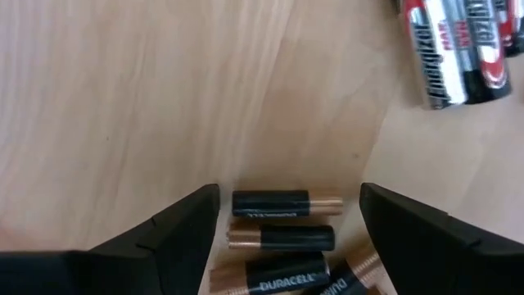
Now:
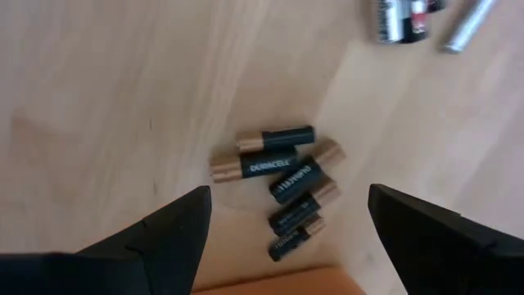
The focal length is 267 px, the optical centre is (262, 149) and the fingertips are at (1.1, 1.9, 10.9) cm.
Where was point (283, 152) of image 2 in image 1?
[304, 263]
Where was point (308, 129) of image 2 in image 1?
[326, 228]
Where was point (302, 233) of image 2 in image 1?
out of view
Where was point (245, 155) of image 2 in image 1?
[252, 266]
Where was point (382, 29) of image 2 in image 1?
[435, 91]
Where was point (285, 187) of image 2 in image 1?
out of view
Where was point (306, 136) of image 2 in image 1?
[325, 238]
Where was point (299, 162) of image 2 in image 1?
[328, 274]
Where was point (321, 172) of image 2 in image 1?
[362, 287]
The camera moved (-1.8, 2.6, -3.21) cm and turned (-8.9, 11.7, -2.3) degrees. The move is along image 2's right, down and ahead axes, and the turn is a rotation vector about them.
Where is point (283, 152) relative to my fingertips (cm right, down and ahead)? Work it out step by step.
In image 1: (304, 263)
Lens distortion: small
Without the rotation = (304, 263) rotated by (8.9, -11.7, 2.3) degrees = (245, 216)
Disparity in y = 216 − 152 = 64 px
Pixels from centre = 216 − 149 = 67 px
Depth = (focal length × move down − pixels from centre × move ahead) / disparity = (267 × 2.6 − 67 × (-3.21)) / 64 = (694.2 − (-215.07)) / 64 = 909.27 / 64 = 14.2 cm
Right of the camera = (x − centre x) × depth / focal length = (283 − 262) × 14.2 / 267 = 1.1 cm
Down from the camera = (y − centre y) × depth / focal length = (152 − 149) × 14.2 / 267 = 0.2 cm
From the fingertips = (right, down, depth) − fingertips = (1.1, 0.2, 14.2) − (1.1, 1.9, 10.9) = (0.0, -1.7, 3.3) cm
If I closed now, would that point be between the fingertips? no
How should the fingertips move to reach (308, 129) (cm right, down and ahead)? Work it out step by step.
In image 1: (326, 228)
Lens distortion: small
Without the rotation = (326, 228) rotated by (8.9, -11.7, 2.3) degrees = (267, 184)
Disparity in y = 184 − 129 = 55 px
Pixels from centre = 184 − 149 = 35 px
Depth = (focal length × move down − pixels from centre × move ahead) / disparity = (267 × 2.6 − 35 × (-3.21)) / 55 = (694.2 − (-112.35)) / 55 = 806.55 / 55 = 14.7 cm
Right of the camera = (x − centre x) × depth / focal length = (308 − 262) × 14.7 / 267 = 2.5 cm
Down from the camera = (y − centre y) × depth / focal length = (129 − 149) × 14.7 / 267 = -1.1 cm
From the fingertips = (right, down, depth) − fingertips = (2.5, -1.1, 14.7) − (1.1, 1.9, 10.9) = (1.4, -3.0, 3.8) cm
If I closed now, would that point be between the fingertips? no
